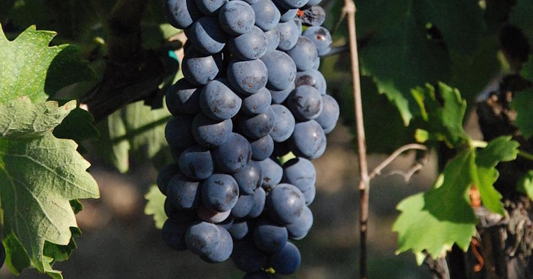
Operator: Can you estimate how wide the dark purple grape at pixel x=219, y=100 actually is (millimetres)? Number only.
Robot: 15
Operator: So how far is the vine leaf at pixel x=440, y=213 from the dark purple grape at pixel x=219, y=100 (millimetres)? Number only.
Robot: 147
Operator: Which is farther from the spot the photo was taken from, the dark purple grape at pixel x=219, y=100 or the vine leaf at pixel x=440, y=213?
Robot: vine leaf
